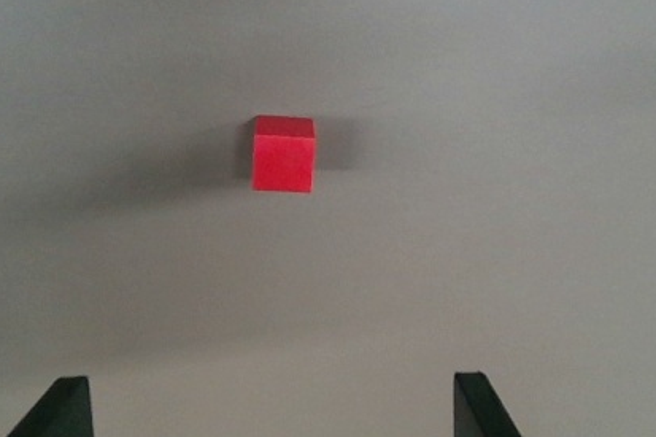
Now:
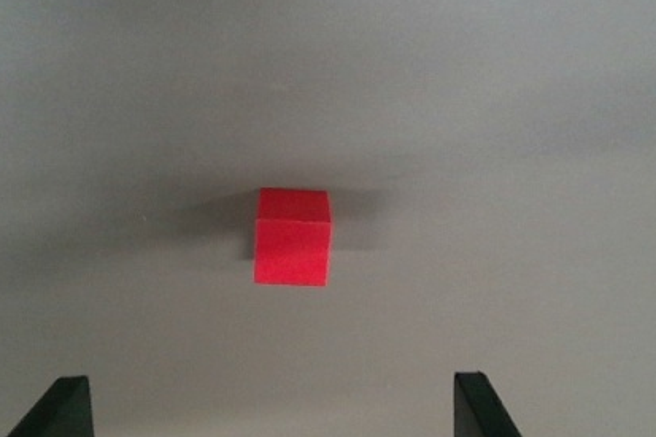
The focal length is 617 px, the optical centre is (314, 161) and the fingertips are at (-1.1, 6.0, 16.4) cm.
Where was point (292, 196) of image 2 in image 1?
[282, 121]
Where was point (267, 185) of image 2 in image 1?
[259, 113]
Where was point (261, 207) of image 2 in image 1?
[255, 128]
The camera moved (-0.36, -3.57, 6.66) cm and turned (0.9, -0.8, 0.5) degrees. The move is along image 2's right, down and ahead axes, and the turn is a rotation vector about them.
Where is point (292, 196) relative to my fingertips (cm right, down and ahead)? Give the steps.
In image 1: (282, 121)
Lens distortion: small
Without the rotation = (282, 121) rotated by (-0.9, 0.8, -0.5) degrees = (290, 131)
Shift in y = 131 - 196 = -65 px
Pixels from centre = 131 - 161 = -30 px
Depth = (focal length * move down - pixels from centre * move ahead) / shift = (617 * (-3.57) - (-30) * 6.66) / (-65) = (-2202.69 - (-199.8)) / (-65) = -2002.89 / (-65) = 30.8 cm
Right of the camera = (x - centre x) * depth / focal length = (292 - 314) * 30.8 / 617 = -1.1 cm
Down from the camera = (y - centre y) * depth / focal length = (196 - 161) * 30.8 / 617 = 1.7 cm
From the fingertips = (right, down, depth) - fingertips = (-1.1, 1.7, 30.8) - (-1.1, 6.0, 16.4) = (0.0, -4.3, 14.4) cm
Between the fingers? no
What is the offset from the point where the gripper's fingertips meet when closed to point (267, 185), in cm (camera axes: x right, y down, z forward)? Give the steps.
In image 1: (259, 113)
Lens distortion: small
Without the rotation = (259, 113) rotated by (-0.9, 0.8, -0.5) degrees = (267, 123)
Shift in y = 123 - 185 = -62 px
Pixels from centre = 123 - 161 = -38 px
Depth = (focal length * move down - pixels from centre * move ahead) / shift = (617 * (-3.57) - (-38) * 6.66) / (-62) = (-2202.69 - (-253.08)) / (-62) = -1949.61 / (-62) = 31.4 cm
Right of the camera = (x - centre x) * depth / focal length = (267 - 314) * 31.4 / 617 = -2.4 cm
Down from the camera = (y - centre y) * depth / focal length = (185 - 161) * 31.4 / 617 = 1.2 cm
From the fingertips = (right, down, depth) - fingertips = (-2.4, 1.2, 31.4) - (-1.1, 6.0, 16.4) = (-1.3, -4.8, 15.0) cm
Between the fingers? no
